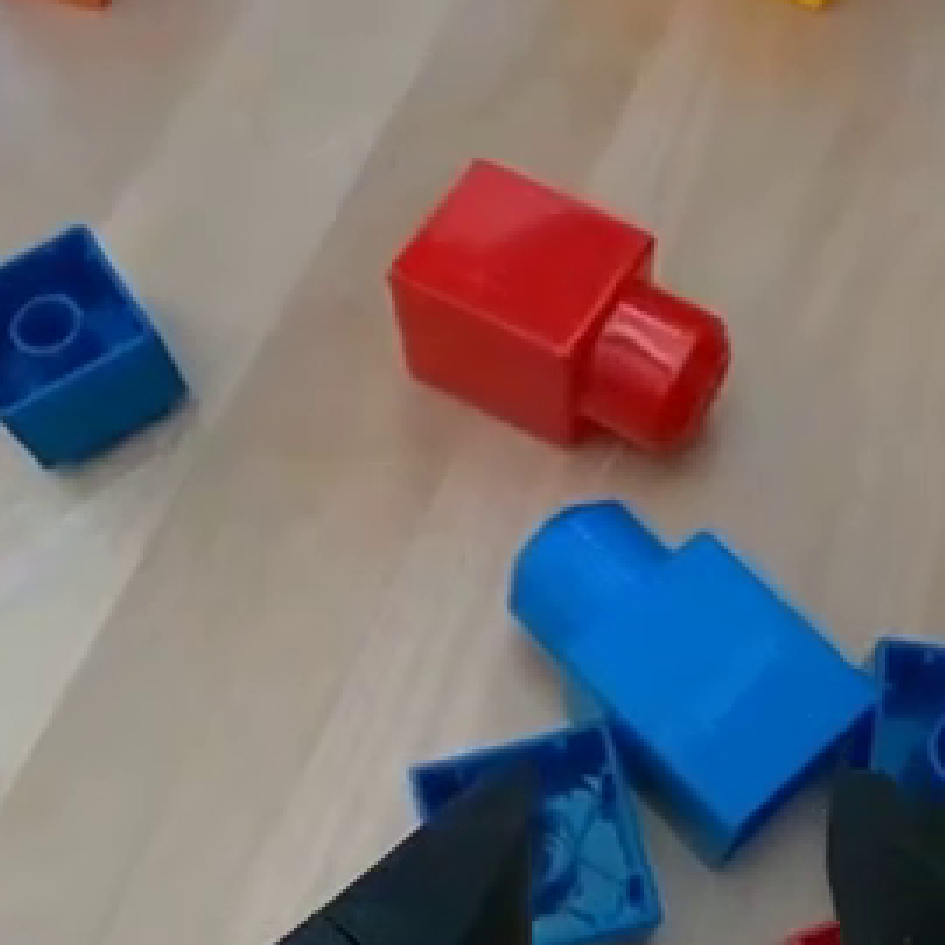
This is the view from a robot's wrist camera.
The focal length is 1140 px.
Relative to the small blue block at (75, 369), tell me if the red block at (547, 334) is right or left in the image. right
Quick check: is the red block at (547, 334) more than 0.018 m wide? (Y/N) Y
